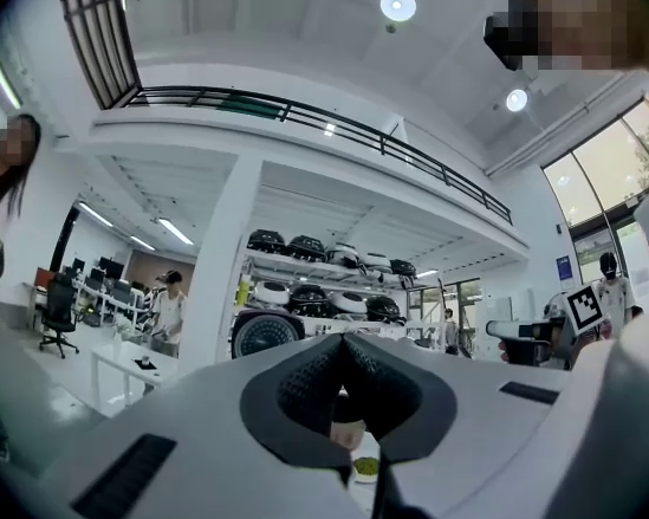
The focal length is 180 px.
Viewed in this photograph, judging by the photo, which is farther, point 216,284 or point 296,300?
point 296,300

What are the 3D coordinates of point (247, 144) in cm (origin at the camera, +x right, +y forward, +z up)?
(-71.5, 139.0, 103.1)

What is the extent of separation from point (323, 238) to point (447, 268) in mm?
4033

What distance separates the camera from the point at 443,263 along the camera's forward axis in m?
4.105

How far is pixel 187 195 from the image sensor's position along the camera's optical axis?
2.447m

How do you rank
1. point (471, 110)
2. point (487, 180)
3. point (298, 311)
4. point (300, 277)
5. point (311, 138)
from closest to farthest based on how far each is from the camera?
point (298, 311) < point (311, 138) < point (300, 277) < point (471, 110) < point (487, 180)

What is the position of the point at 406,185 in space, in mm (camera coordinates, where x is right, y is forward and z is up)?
(917, 1797, 843)

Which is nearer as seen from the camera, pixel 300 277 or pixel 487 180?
pixel 300 277

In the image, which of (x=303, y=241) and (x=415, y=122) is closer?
(x=303, y=241)

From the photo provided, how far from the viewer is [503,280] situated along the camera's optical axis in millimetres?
3223

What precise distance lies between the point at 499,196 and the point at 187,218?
7648mm

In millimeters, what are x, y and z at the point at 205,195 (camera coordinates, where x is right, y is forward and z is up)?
(-1871, 2427, 966)

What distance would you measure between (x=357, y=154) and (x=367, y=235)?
179.2cm

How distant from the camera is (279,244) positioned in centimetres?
141.2

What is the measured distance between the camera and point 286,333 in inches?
25.67

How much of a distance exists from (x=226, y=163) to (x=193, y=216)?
239.2 centimetres

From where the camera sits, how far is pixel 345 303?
1.437 m

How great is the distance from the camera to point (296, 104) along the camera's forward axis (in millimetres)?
1937

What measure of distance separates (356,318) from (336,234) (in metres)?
2.150

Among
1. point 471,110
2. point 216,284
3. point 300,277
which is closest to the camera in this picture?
point 216,284

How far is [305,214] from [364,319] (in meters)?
1.908

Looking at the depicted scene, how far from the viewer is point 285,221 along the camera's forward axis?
3.055 meters

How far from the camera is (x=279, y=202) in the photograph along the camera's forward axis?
2.508m
